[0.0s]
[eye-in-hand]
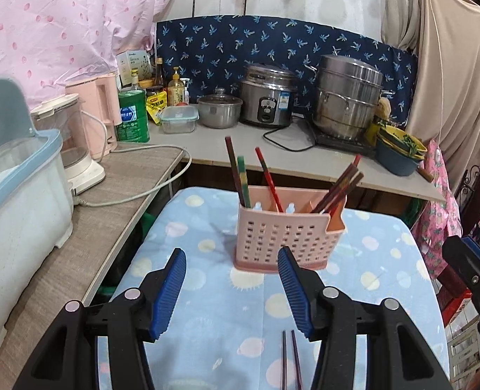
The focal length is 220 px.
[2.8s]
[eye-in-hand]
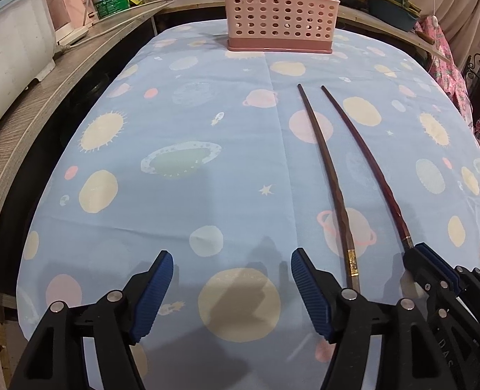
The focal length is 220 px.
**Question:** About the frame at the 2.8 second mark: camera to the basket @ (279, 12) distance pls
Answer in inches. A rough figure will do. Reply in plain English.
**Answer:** Somewhere near 9 inches.

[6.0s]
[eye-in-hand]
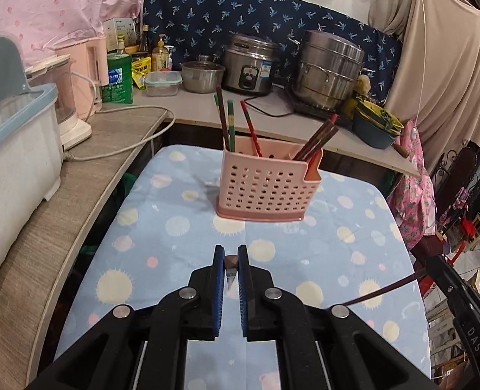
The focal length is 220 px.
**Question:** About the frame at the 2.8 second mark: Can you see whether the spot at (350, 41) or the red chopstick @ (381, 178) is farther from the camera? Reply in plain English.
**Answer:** It's the spot at (350, 41).

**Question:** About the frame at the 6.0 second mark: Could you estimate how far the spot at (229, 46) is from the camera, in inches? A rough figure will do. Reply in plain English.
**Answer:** 30 inches, roughly.

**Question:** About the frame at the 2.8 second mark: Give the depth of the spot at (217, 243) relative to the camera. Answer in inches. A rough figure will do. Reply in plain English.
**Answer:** That's 6 inches.

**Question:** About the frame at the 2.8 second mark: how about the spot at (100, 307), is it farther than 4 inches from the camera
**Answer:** No.

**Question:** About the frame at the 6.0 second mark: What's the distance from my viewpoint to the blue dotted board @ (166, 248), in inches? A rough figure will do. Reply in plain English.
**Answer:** Approximately 14 inches.

